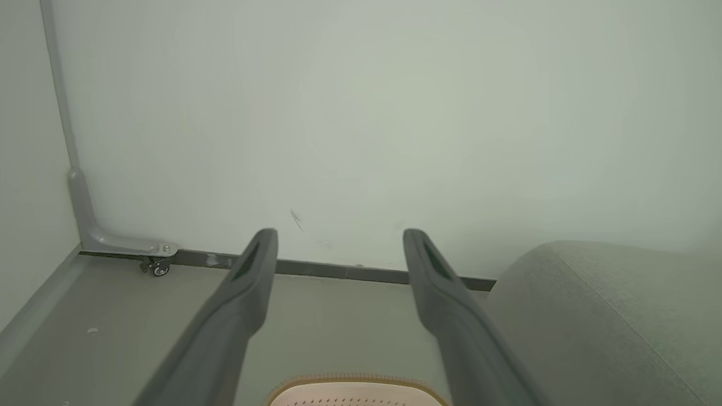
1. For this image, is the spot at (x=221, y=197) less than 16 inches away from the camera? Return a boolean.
false
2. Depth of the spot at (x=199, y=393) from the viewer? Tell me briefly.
Approximately 2.1 inches.
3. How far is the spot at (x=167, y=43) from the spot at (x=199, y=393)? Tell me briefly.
Best guess: 29.2 inches.
